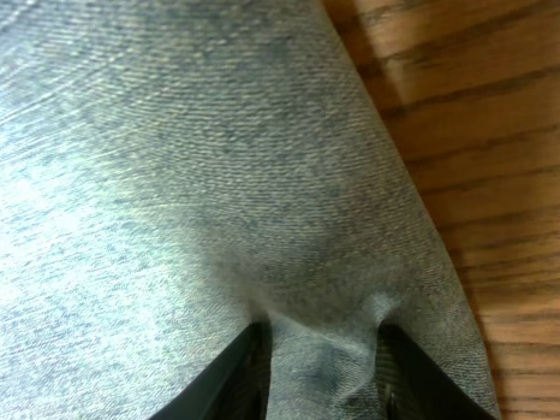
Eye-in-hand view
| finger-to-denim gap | 48 mm. |
